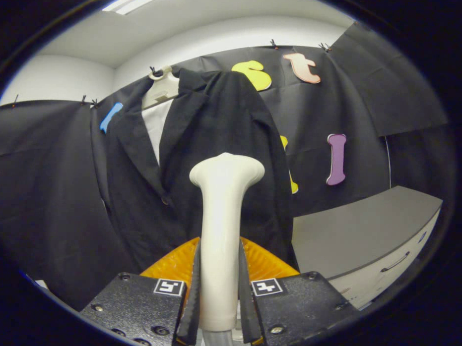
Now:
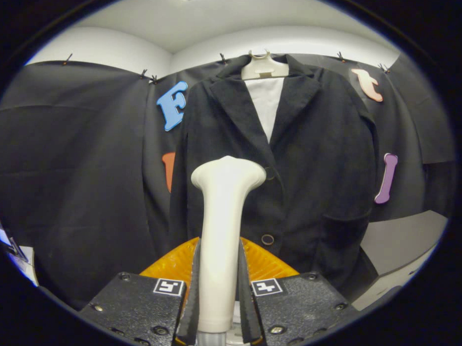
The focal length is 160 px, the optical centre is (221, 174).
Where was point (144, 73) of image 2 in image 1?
[84, 99]
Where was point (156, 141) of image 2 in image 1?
[106, 165]
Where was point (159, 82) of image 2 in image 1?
[99, 105]
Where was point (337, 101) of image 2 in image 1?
[227, 111]
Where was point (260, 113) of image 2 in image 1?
[154, 144]
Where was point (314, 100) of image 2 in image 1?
[198, 118]
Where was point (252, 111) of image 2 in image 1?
[147, 144]
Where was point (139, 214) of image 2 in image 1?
[110, 235]
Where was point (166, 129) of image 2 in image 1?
hidden
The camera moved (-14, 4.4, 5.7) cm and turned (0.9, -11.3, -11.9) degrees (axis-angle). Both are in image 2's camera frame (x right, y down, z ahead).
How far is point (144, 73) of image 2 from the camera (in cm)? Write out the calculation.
Same point in image 1: (84, 99)
Lens distortion: too large to triangulate
Depth ≈ 82.6 cm
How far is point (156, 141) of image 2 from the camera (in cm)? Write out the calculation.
Same point in image 1: (106, 165)
Lens distortion: too large to triangulate
Depth ≈ 89.5 cm
